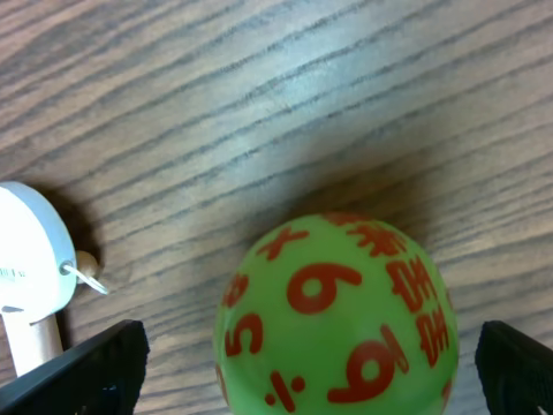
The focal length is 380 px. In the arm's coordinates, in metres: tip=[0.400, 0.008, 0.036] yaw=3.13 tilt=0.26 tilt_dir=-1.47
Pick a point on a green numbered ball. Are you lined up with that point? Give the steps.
Green numbered ball: pixel (336, 334)
Going straight down, the gripper lands at: (305, 343)
Gap right in the picture ≈ 0.007 m
Gap up in the picture ≈ 0.013 m
Picture right, in the arm's axes = (cos(yaw), sin(yaw)) = (cos(3.13), sin(3.13)) = (-1.000, 0.012)
Picture up, in the arm's axes = (-sin(yaw), cos(yaw)) = (-0.012, -1.000)
Move = gap right * picture right + gap up * picture up = 0.007 * (-1.000, 0.012) + 0.013 * (-0.012, -1.000) = (-0.007, -0.013) m
Goal = tip + move = (0.400, 0.008) + (-0.007, -0.013) = (0.393, -0.005) m
Distance to move = sqrt((-0.007)^2 + (-0.013)^2) = 0.015 m
Lined up (within 0.02 m)? 0.015 < 0.02, so yes
